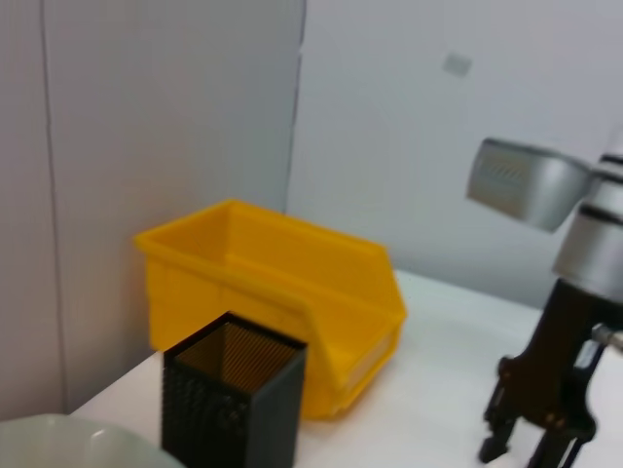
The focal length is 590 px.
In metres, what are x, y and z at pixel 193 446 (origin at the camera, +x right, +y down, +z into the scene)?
(-0.073, 0.138, 0.392)

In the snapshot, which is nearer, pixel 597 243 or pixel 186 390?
pixel 597 243

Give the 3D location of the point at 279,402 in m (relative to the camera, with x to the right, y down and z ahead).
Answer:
(-0.016, 0.109, 0.390)

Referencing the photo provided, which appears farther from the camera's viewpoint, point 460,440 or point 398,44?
point 398,44

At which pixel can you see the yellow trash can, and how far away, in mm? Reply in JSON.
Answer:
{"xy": [276, 292], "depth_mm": 455}

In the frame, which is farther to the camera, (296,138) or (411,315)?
(296,138)

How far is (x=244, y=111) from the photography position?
0.67m

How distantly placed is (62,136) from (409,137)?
445 millimetres

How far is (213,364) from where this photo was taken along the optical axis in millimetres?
440

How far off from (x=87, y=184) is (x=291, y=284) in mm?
222

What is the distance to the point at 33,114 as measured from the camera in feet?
1.38

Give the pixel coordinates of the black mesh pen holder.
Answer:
[234,406]

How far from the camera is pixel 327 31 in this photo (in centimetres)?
74.1

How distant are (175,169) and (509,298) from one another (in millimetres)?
470

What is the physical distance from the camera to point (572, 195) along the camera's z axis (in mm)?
346

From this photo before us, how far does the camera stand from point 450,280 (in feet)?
2.64

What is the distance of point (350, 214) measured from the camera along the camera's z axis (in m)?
0.82

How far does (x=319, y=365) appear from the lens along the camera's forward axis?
45.6 centimetres

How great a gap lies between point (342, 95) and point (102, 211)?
375mm
